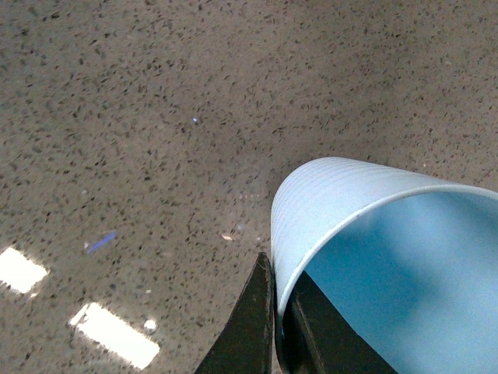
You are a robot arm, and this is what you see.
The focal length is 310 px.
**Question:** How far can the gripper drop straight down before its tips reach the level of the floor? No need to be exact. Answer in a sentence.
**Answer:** The tips are 6 cm up.

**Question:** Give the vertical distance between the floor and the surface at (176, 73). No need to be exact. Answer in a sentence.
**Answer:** Its height is 0 cm.

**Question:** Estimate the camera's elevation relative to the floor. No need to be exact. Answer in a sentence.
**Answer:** It's 15 cm up.

